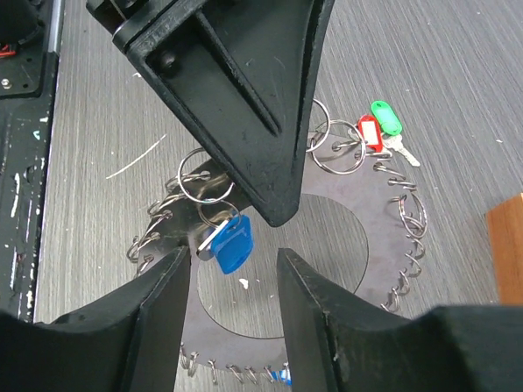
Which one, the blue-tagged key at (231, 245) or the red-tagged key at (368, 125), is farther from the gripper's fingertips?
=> the red-tagged key
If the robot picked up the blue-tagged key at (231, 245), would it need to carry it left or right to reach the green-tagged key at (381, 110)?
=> right
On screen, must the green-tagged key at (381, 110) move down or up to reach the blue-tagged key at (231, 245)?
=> down
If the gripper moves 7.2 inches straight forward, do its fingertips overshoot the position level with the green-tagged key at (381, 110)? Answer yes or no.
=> no
